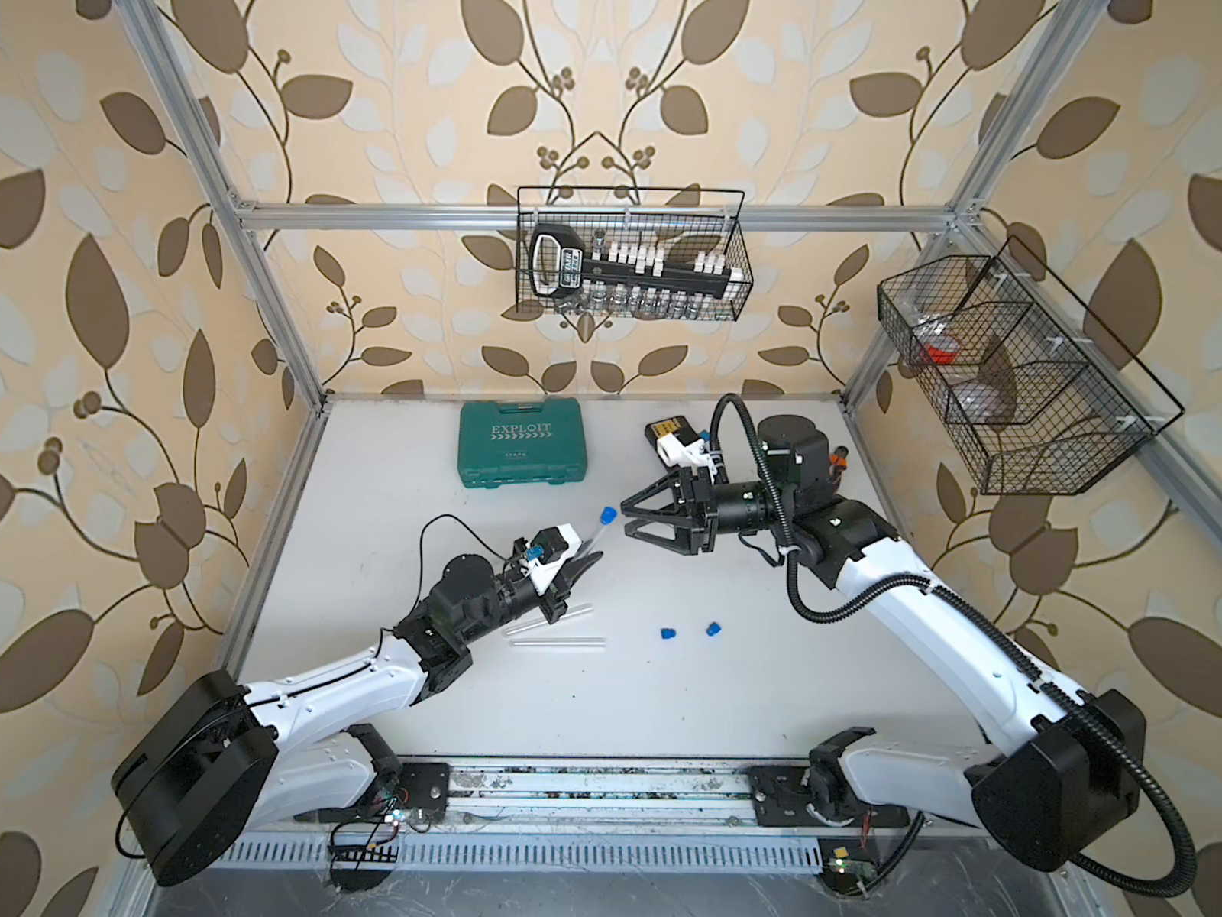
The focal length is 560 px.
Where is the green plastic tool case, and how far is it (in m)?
(503, 441), 1.089 m
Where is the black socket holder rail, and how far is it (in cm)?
(558, 266), 86.4 cm
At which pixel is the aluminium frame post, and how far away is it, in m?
(266, 269), 1.020 m
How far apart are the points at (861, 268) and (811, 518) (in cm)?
68.2
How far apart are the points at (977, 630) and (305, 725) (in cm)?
56.0
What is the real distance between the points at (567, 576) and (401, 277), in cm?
66.2
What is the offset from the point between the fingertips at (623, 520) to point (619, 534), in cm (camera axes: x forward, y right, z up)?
2.6, -0.2, -2.1
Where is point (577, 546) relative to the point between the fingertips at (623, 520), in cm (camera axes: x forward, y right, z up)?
-2.3, -5.6, -2.8
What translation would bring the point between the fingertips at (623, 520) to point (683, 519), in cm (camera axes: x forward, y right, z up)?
-6.6, 5.5, 0.9
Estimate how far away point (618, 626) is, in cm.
89.3
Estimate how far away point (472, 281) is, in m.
1.03
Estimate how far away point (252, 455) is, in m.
1.01
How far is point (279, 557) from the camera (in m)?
0.99
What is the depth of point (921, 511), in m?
1.05
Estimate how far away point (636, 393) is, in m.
1.26
